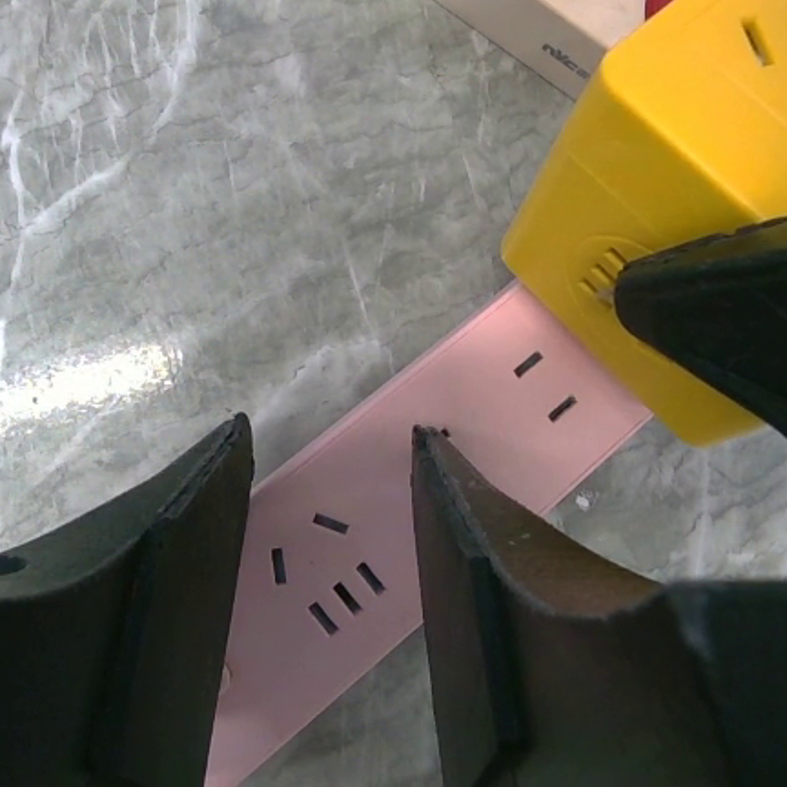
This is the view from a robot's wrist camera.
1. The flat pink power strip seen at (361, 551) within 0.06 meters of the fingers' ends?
yes
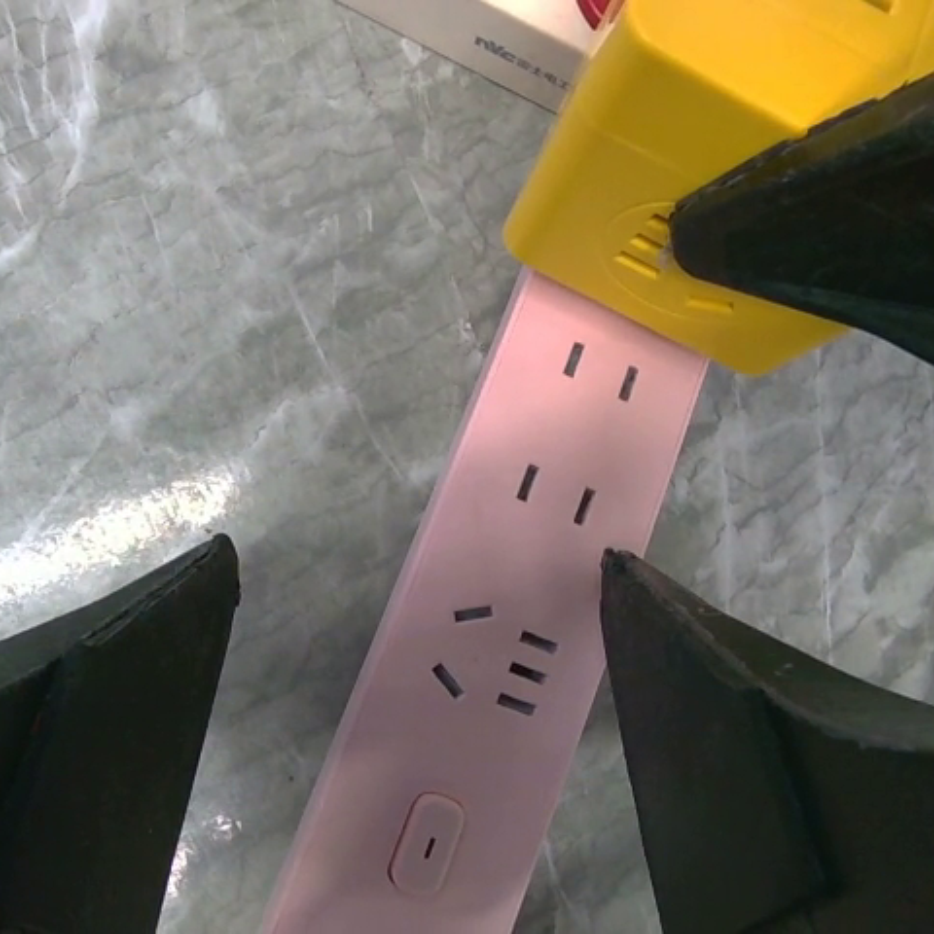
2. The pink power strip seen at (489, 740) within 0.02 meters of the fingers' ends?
no
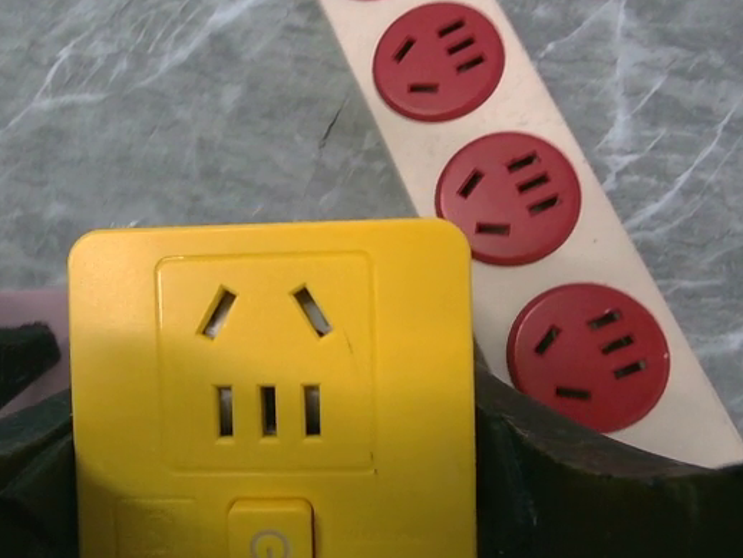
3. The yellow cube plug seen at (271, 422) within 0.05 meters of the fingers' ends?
no
